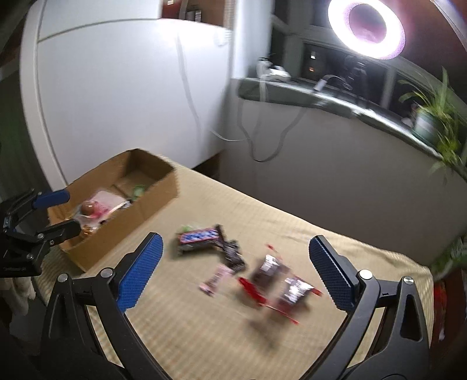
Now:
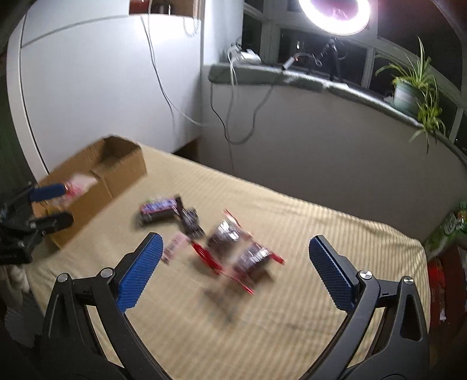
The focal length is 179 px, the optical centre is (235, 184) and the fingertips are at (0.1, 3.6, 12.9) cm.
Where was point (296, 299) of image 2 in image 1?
[327, 325]
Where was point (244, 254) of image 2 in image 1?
[286, 288]
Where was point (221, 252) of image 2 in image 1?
[266, 286]
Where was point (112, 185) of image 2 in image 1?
[144, 208]
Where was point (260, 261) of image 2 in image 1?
[303, 294]
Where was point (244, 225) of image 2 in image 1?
[283, 258]
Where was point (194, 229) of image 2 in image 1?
[237, 261]
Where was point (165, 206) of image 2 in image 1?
[205, 236]
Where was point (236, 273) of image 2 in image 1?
[280, 305]
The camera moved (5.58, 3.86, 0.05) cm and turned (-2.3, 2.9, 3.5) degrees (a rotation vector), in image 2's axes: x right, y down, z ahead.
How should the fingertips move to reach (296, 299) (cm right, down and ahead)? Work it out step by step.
Same point in image 1: (327, 325)
Lens distortion: too large to triangulate
Depth by eye ≈ 17.9 cm
Right of the camera ≈ 7.6 cm
Down from the camera ≈ 14.1 cm
From the fingertips = (right, down, depth) - fingertips = (7.6, 14.1, 17.9) - (0.1, 3.6, 12.9) = (7.5, 10.5, 5.0) cm
Would the fingertips close on that exact spot? no
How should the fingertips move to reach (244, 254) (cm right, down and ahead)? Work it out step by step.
Same point in image 1: (286, 288)
Lens distortion: too large to triangulate
Depth by eye ≈ 19.7 cm
Right of the camera ≈ 1.0 cm
Down from the camera ≈ 8.1 cm
From the fingertips = (right, down, depth) - fingertips = (1.0, 8.1, 19.7) - (0.1, 3.6, 12.9) = (0.9, 4.5, 6.8) cm
Would the fingertips close on that exact spot? no
